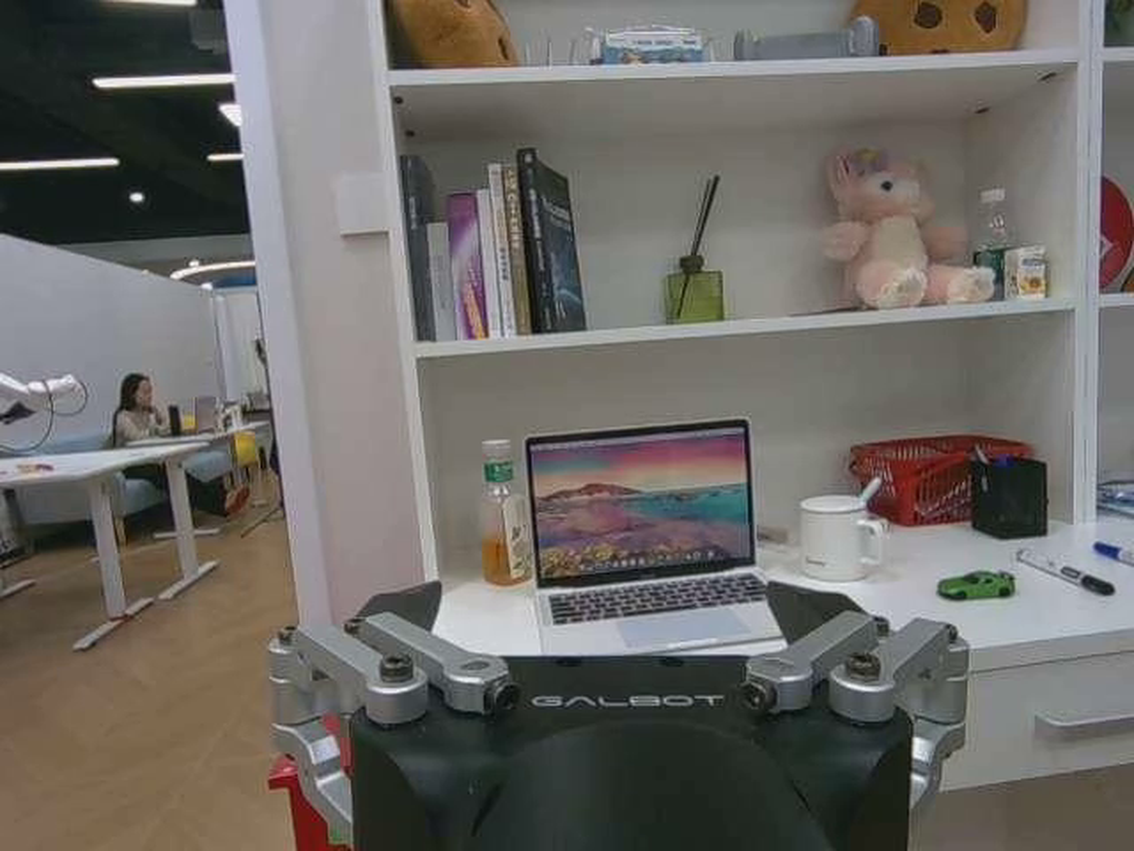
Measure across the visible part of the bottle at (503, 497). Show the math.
Real size ≈ 20.3 cm
Edges: (501, 439), (508, 585)
Apparent size = √((508 − 501)² + (585 − 439)²) = 146 px
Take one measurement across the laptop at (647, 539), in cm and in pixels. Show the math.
Real size ≈ 29.2 cm
Edges: (536, 549), (753, 530)
Apparent size = √((753 − 536)² + (549 − 530)²) = 218 px
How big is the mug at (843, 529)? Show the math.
Real size ≈ 10.6 cm
Edges: (843, 497), (843, 580)
Apparent size = 580 − 497 = 83 px
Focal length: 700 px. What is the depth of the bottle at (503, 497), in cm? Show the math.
Distance from the camera = focal length × real size ÷ apparent size = 700 × 20.3 ÷ 146 = 97.3 cm
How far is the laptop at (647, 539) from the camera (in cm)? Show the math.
Distance from the camera = focal length × real size ÷ apparent size = 700 × 29.2 ÷ 218 = 93.8 cm
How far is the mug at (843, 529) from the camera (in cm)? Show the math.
Distance from the camera = focal length × real size ÷ apparent size = 700 × 10.6 ÷ 83 = 89.4 cm
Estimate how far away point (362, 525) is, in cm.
117.7
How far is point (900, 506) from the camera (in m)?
1.11
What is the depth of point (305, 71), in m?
1.09
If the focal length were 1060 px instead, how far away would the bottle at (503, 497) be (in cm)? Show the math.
Distance from the camera = focal length × real size ÷ apparent size = 1060 × 20.3 ÷ 146 = 147.4 cm
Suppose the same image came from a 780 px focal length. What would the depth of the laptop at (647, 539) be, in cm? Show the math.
Distance from the camera = focal length × real size ÷ apparent size = 780 × 29.2 ÷ 218 = 104.5 cm
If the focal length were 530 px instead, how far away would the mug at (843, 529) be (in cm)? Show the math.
Distance from the camera = focal length × real size ÷ apparent size = 530 × 10.6 ÷ 83 = 67.7 cm
